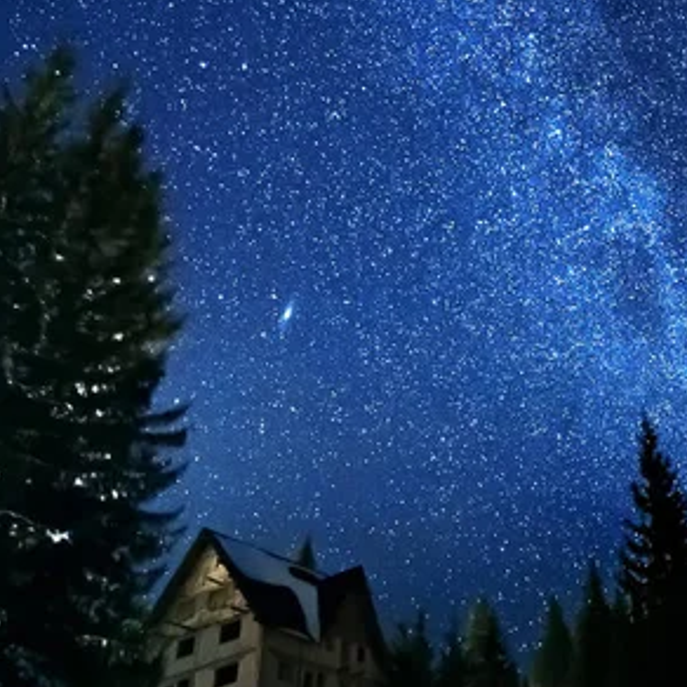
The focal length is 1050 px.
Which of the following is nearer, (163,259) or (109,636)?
(109,636)

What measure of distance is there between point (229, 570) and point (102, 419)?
110 ft

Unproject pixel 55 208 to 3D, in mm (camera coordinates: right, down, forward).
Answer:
(-4764, -2220, 16989)

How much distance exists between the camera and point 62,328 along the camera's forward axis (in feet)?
52.8

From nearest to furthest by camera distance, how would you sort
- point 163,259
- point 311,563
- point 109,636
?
point 109,636
point 163,259
point 311,563

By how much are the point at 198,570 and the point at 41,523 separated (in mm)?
35856

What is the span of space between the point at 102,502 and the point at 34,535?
1392 millimetres

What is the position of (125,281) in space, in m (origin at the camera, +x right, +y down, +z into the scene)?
(-3.74, -1.07, 17.88)

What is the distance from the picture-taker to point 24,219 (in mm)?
16413

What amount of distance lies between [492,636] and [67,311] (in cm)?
5524

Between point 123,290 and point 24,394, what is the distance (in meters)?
2.90

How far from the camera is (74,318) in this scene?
53.6 feet

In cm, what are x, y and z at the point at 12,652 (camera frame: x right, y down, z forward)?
(-461, 425, 1502)

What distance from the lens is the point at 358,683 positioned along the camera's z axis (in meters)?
51.1

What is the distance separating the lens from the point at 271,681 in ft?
152

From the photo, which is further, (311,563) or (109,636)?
(311,563)

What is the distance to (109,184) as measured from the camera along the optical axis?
18589 mm

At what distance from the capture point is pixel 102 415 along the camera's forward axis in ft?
53.0

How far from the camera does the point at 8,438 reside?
15.2m

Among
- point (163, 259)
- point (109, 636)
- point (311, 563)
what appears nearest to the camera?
point (109, 636)

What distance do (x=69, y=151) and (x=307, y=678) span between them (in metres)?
35.4

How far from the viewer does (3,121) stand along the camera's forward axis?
17.6m
